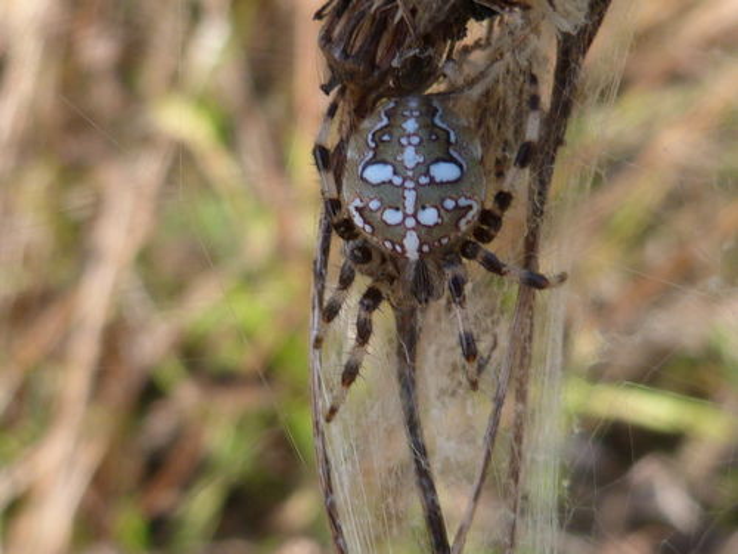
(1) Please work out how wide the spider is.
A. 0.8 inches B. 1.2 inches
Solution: A
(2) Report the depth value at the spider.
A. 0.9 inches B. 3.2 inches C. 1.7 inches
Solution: B
